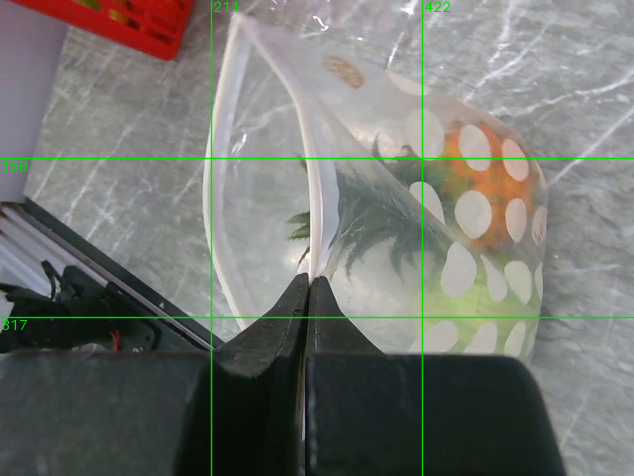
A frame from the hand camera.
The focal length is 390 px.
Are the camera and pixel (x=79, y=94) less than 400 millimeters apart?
no

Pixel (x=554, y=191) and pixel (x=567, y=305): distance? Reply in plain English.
Measured in 3D, the distance from pixel (x=554, y=191) to pixel (x=567, y=305) is 97 millimeters.

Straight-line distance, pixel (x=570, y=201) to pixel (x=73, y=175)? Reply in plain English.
The real-world distance between pixel (x=570, y=201) and pixel (x=73, y=175) is approximately 640 millimeters.

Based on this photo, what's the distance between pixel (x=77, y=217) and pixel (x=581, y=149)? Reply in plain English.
Taking depth into account, pixel (x=77, y=217) and pixel (x=581, y=149) are 638 millimeters apart.

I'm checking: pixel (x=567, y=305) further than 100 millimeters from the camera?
yes

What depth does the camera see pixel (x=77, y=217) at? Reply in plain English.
The distance from the camera to pixel (x=77, y=217) comes out to 577 millimeters.

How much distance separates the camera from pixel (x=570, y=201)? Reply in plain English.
The image puts pixel (x=570, y=201) at a depth of 325 millimeters.

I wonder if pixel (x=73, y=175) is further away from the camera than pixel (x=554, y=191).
yes

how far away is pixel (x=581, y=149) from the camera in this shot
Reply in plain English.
Seen from the camera, pixel (x=581, y=149) lies at a depth of 321 millimeters.

